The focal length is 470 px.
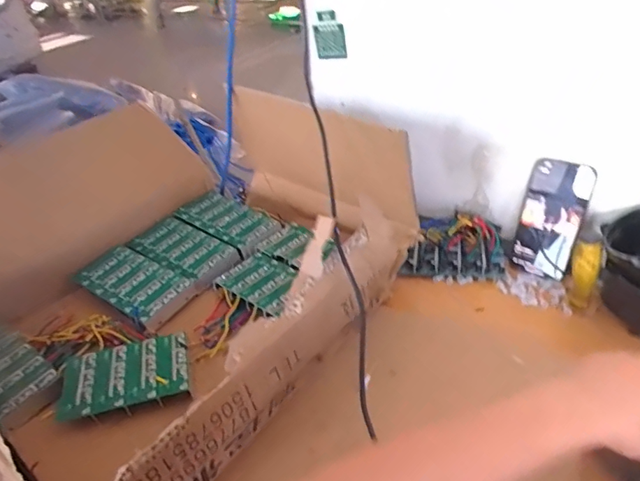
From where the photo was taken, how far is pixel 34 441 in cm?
48.1

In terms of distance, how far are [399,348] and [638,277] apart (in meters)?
0.280

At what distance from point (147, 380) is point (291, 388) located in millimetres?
154

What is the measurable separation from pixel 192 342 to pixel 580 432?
0.408 metres

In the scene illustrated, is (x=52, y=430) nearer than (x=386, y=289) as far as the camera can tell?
Yes

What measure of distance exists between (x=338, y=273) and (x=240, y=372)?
0.500 feet

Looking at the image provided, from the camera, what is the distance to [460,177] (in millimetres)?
762

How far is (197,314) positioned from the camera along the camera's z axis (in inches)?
24.25

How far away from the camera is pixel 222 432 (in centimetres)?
43.2

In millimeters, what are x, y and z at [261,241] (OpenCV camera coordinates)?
(-84, 2, 686)

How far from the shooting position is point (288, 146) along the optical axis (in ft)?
2.724

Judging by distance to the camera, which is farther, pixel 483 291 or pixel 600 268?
pixel 483 291

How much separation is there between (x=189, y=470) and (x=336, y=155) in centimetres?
37.6

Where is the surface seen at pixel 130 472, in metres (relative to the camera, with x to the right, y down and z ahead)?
(-0.148, 0.181, 0.371)

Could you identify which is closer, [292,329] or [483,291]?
[292,329]

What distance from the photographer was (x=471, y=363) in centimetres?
55.2

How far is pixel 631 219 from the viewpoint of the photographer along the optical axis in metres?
0.596

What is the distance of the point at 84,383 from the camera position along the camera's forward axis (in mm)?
497

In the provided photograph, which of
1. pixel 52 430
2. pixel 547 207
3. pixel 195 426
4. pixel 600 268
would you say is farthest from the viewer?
pixel 547 207

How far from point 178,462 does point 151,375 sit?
120 mm

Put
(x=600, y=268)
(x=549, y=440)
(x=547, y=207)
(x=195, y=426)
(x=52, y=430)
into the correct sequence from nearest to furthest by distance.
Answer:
(x=549, y=440)
(x=195, y=426)
(x=52, y=430)
(x=600, y=268)
(x=547, y=207)

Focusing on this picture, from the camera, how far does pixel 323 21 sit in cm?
78.2

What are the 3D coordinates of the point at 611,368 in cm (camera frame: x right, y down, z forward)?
(22.4, 9.9, 36.5)
